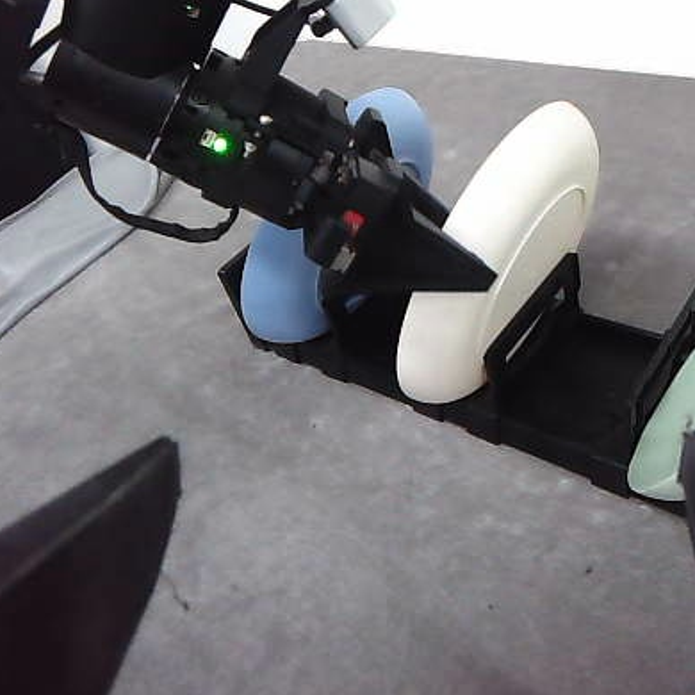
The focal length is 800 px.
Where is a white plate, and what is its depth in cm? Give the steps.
Pixel: (524, 207)
Edge pixels: (402, 390), (588, 119)
Apparent size = √((588 - 402)² + (390 - 119)²) = 329 px
Real size ≈ 19.0 cm
Distance from the camera = focal length × real size / apparent size = 800 × 19.0 / 329 = 46.2 cm
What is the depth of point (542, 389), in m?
0.536
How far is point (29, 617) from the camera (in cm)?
8.4
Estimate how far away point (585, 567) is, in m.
0.437
